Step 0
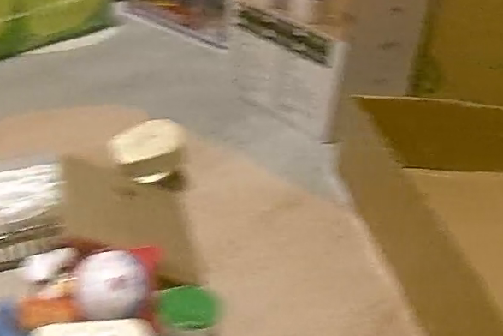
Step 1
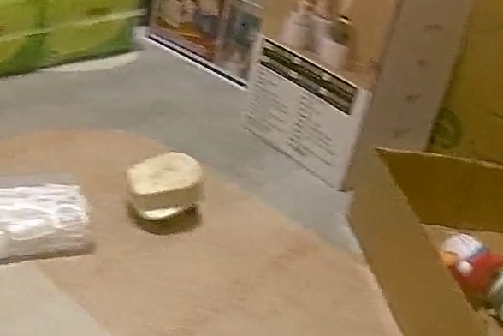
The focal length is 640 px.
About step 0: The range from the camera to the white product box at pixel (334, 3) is 45.5 centimeters.
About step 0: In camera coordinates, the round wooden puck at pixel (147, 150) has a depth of 42.7 centimeters.
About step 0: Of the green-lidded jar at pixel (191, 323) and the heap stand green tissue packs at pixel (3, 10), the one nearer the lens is the green-lidded jar.
